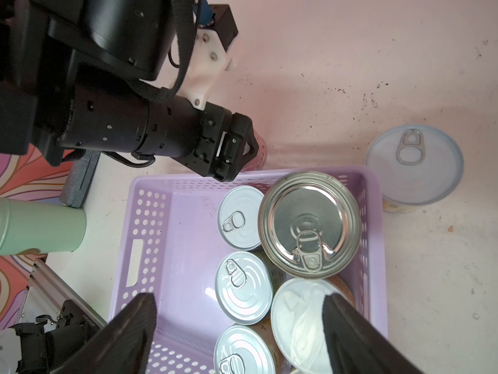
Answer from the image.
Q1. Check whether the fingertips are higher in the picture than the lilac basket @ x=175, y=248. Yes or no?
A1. No

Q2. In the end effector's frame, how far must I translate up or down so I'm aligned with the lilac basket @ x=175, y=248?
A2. Down 17.8 centimeters

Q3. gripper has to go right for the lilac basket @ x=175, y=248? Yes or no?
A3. No

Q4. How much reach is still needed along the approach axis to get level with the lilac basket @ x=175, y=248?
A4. Roughly 23.2 centimeters

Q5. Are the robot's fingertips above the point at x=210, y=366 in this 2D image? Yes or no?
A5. Yes

